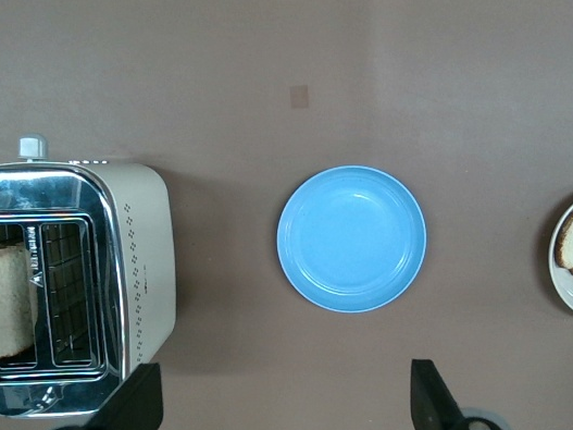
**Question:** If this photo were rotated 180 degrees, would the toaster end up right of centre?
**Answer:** Yes.

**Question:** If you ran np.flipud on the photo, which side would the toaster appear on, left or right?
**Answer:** Left.

